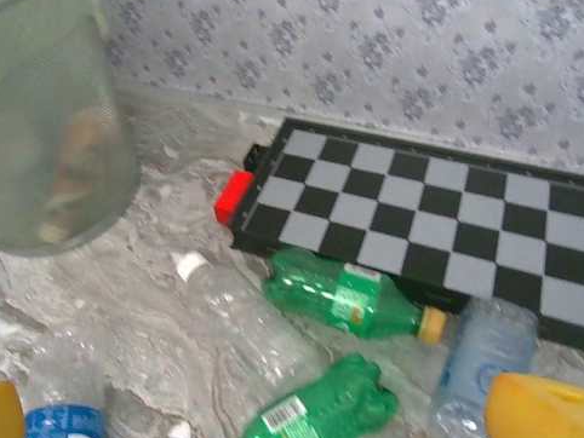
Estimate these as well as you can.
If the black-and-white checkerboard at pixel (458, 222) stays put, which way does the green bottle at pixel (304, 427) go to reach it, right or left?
Right

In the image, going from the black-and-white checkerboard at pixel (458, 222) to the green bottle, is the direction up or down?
Down

